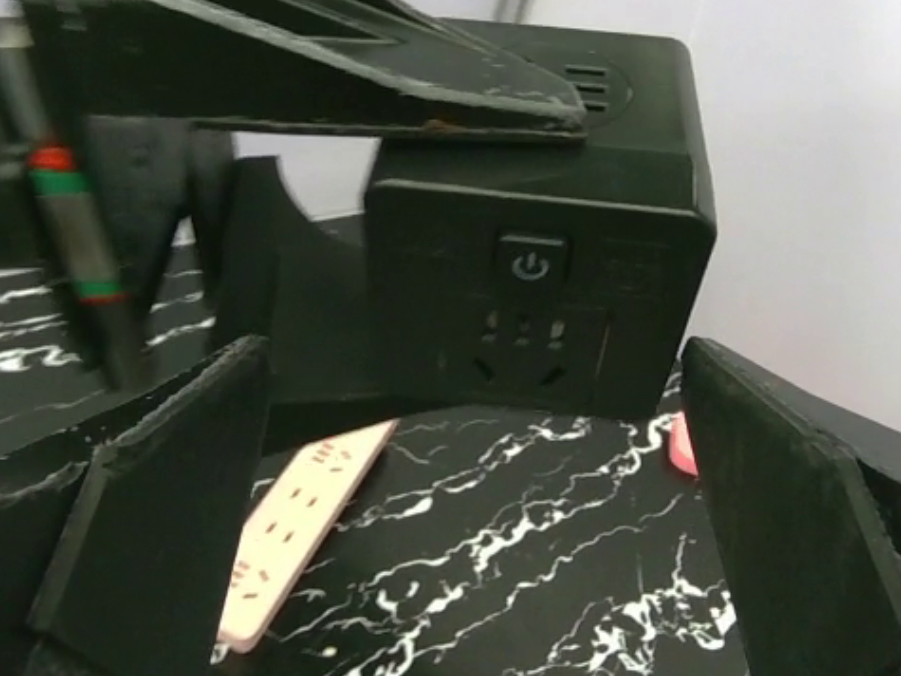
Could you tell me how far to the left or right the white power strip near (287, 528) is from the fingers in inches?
Left 5 inches
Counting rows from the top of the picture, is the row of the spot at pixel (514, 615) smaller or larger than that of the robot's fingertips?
Larger
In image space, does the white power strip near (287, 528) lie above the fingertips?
No
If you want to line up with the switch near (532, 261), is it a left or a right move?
Right
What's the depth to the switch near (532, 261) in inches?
5 inches
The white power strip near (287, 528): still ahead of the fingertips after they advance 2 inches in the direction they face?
Yes
